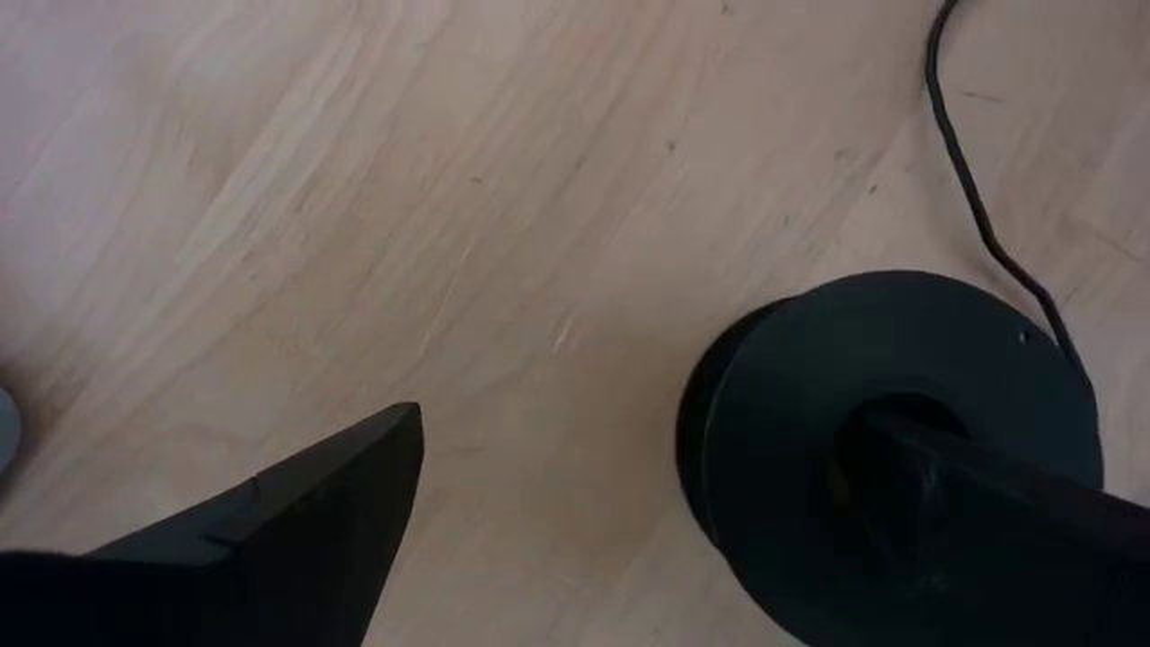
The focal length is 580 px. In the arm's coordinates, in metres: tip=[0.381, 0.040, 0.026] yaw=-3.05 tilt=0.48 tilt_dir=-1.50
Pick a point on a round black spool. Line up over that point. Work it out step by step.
Round black spool: pixel (888, 335)
Going straight down, the gripper lands at: (623, 426)
Error right in the image ≈ 0.043 m
Error up in the image ≈ 0.015 m
Image right, in the arm's axes = (cos(yaw), sin(yaw)) = (cos(-3.05), sin(-3.05)) = (-0.996, -0.091)
Image up, in the arm's axes = (-sin(yaw), cos(yaw)) = (0.091, -0.996)
Move = error right × image right + error up × image up = 0.043 × (-0.996, -0.091) + 0.015 × (0.091, -0.996) = (-0.041, -0.019) m
New position = tip + move = (0.381, 0.040) + (-0.041, -0.019) = (0.340, 0.021) m
Length of the move = √((-0.041)² + (-0.019)²) = 0.045 m
Already lined up (within 0.02 m)? 0.045 ≥ 0.02, so no
